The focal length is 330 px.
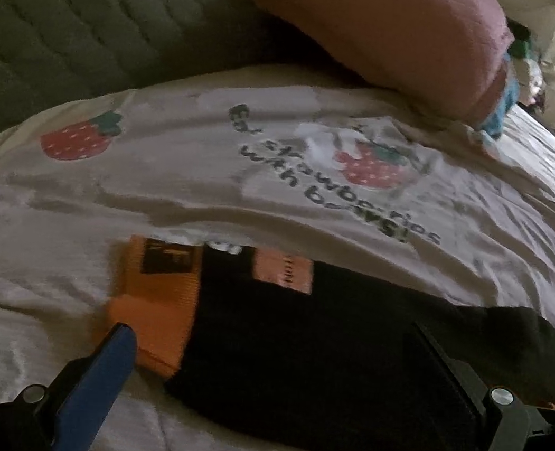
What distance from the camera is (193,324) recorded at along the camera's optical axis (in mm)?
175

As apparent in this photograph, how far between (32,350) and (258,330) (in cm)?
13.7

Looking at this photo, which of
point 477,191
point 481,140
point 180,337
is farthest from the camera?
point 481,140

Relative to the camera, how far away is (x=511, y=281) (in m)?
0.300

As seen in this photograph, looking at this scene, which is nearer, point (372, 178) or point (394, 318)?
point (394, 318)

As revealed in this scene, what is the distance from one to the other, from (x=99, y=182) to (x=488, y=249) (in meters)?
0.401

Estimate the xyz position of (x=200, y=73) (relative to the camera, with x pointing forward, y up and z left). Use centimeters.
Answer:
(44.8, 23.2, 11.4)

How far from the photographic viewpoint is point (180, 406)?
0.149m

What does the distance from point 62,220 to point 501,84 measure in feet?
2.141

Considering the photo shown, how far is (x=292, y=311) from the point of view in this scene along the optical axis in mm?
203

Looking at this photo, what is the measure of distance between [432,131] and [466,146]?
6.1 centimetres

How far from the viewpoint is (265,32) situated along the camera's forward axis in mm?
483

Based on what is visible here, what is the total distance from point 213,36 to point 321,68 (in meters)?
0.195

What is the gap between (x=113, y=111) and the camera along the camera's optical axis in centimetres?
26.1

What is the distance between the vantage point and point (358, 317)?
21.5cm

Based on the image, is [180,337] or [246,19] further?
[246,19]

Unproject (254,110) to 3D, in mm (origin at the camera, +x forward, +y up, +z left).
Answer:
(341, 126, 25)

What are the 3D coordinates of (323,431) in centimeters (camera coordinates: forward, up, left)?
(15.6, -11.6, -2.7)

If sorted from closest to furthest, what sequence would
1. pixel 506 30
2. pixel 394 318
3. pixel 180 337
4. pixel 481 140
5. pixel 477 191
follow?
pixel 180 337 → pixel 394 318 → pixel 477 191 → pixel 481 140 → pixel 506 30

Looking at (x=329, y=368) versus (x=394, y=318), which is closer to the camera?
(x=329, y=368)

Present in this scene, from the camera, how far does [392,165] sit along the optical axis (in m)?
0.382

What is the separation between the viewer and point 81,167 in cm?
24.1
